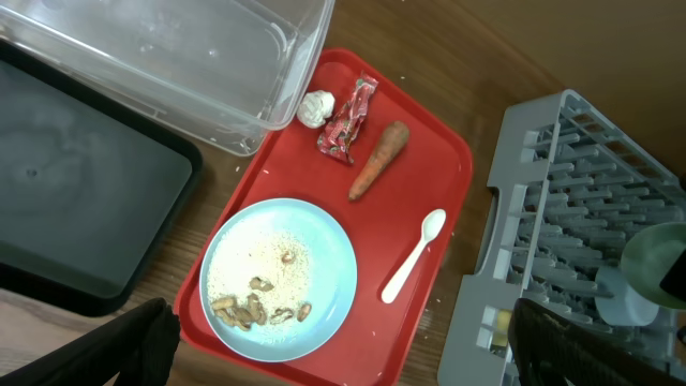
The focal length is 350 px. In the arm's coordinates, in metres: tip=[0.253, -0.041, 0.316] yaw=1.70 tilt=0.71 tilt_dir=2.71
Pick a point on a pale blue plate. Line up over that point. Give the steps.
Pale blue plate: at (289, 214)
Going straight down, the gripper lands at: (223, 257)
Offset right in the picture: about 0.074 m
Offset up in the picture: about 0.050 m
Picture right, in the arm's axes = (cos(yaw), sin(yaw)) = (cos(1.70), sin(1.70)) = (-0.129, 0.992)
Picture up, in the arm's axes = (-sin(yaw), cos(yaw)) = (-0.992, -0.129)
Move = offset right * picture right + offset up * picture up = 0.074 * (-0.129, 0.992) + 0.050 * (-0.992, -0.129) = (-0.059, 0.067) m
Goal = tip + move = (0.253, -0.041) + (-0.059, 0.067) = (0.194, 0.026) m
Length of the move = sqrt((-0.059)^2 + 0.067^2) = 0.089 m
Lined up before moving (within 0.02 m)? 0.089 >= 0.02, so no
